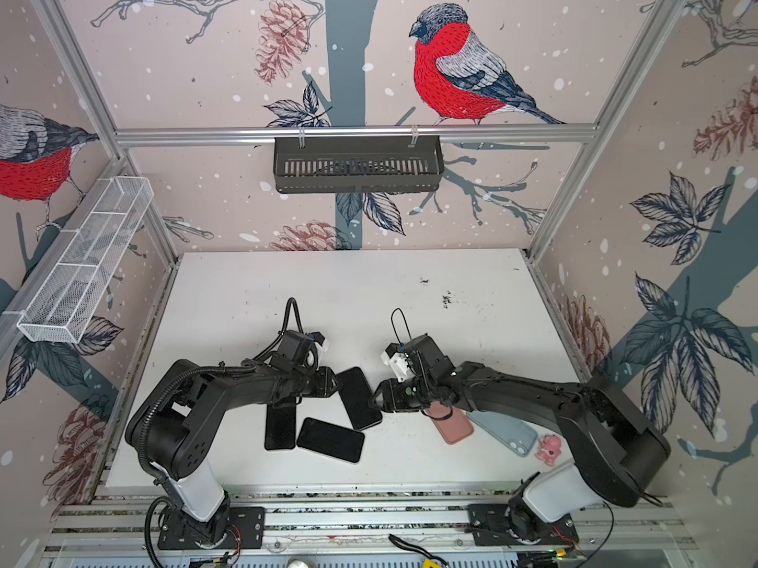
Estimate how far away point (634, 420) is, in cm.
47.0
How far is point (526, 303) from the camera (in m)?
1.12
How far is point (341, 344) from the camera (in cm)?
100.8
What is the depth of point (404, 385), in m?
0.80
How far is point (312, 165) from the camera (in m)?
0.96
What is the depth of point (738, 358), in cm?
62.1
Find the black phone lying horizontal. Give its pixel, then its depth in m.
(342, 443), 0.848 m
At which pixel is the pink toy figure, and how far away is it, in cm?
(549, 454), 81.3 cm
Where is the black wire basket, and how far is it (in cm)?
(300, 165), 95.8 cm
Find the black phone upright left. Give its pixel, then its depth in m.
(280, 420), 0.880 m
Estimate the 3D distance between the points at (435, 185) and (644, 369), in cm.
61.2
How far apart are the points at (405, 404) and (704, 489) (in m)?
0.55
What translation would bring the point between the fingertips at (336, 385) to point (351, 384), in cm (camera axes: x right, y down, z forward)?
3.6, -0.2, 0.4
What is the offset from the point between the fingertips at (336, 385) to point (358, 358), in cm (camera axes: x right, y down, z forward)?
5.9, -5.9, 5.2
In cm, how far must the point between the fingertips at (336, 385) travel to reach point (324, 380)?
11.0
